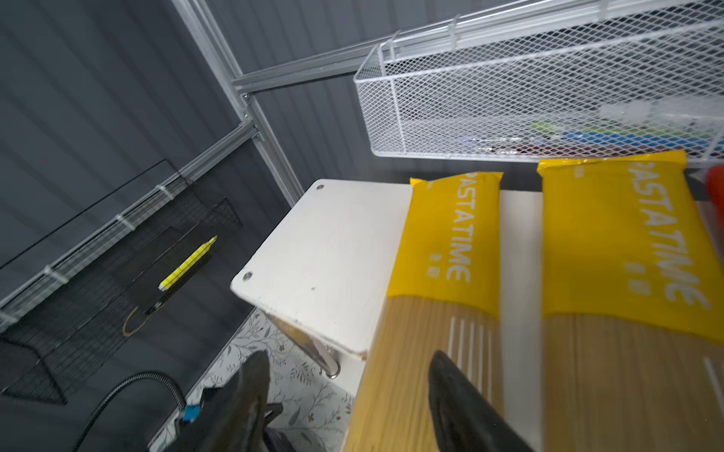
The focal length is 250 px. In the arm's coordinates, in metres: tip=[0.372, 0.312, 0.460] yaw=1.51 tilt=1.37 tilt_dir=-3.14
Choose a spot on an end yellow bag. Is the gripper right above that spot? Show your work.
End yellow bag: pixel (634, 275)
Going straight down, the gripper lands at: (388, 425)
Offset right in the picture ≈ 0.151 m
Offset up in the picture ≈ 0.050 m
Picture right, in the arm's axes = (cos(yaw), sin(yaw)) = (cos(1.51), sin(1.51)) = (0.061, 0.998)
Picture up, in the arm's axes = (-sin(yaw), cos(yaw)) = (-0.998, 0.061)
Move = offset right × picture right + offset up × picture up = 0.151 × (0.061, 0.998) + 0.050 × (-0.998, 0.061) = (-0.041, 0.154) m
Goal = tip + move = (0.372, 0.312) + (-0.041, 0.154) = (0.331, 0.466) m
Distance to move = √((-0.041)² + 0.154²) = 0.159 m
Lined up (within 0.02 m)? 0.159 ≥ 0.02, so no
